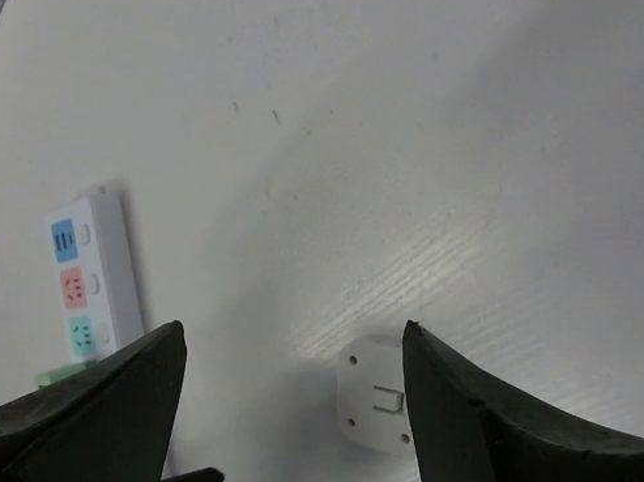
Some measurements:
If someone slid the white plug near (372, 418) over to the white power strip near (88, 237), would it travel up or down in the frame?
Up.
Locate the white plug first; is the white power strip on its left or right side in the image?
Left.
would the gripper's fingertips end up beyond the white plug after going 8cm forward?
Yes.
